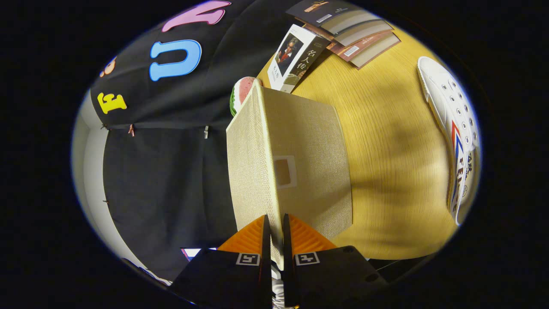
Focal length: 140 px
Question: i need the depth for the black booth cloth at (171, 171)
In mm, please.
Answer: ~838 mm.

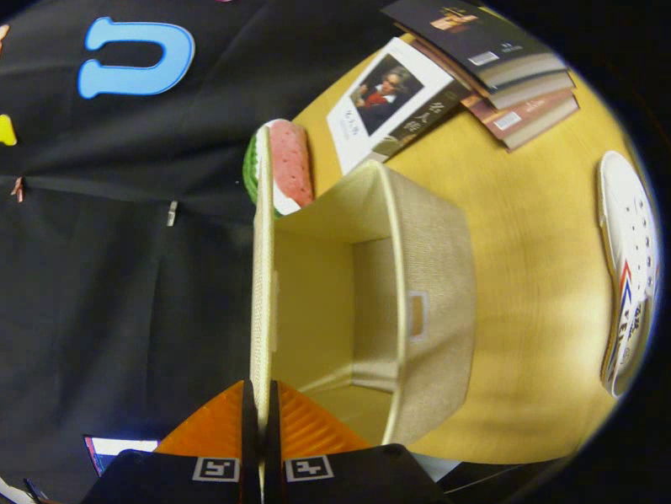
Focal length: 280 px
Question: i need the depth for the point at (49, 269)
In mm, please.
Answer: ~598 mm.

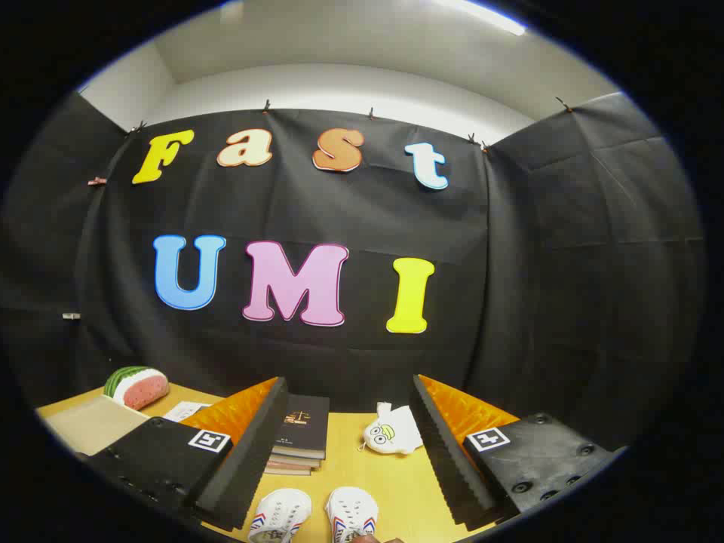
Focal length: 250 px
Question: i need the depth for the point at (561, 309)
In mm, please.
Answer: ~626 mm.

